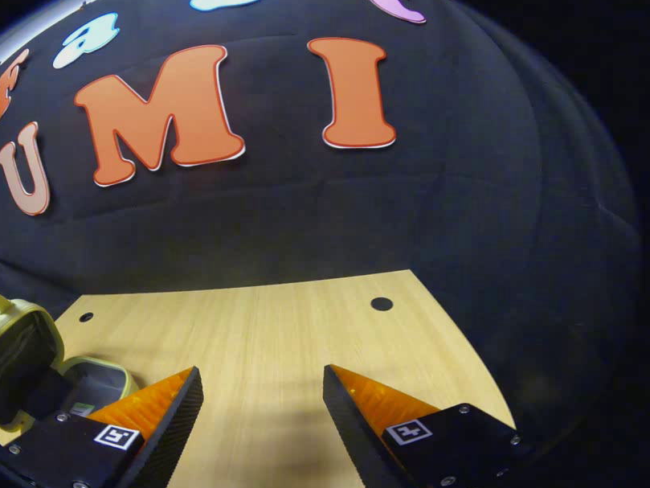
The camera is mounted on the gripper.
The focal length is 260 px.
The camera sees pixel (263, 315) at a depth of fifty-eight centimetres.
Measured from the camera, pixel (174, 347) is forty-six centimetres away.
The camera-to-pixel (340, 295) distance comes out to sixty-six centimetres.
